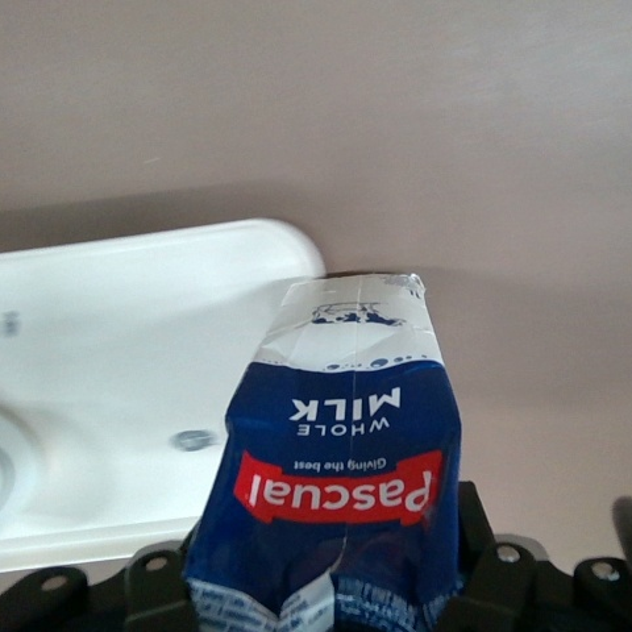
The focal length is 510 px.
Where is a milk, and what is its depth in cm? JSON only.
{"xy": [345, 461], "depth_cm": 12.9}
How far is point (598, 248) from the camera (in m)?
0.306
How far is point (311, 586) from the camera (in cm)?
10.4
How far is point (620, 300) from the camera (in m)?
0.318
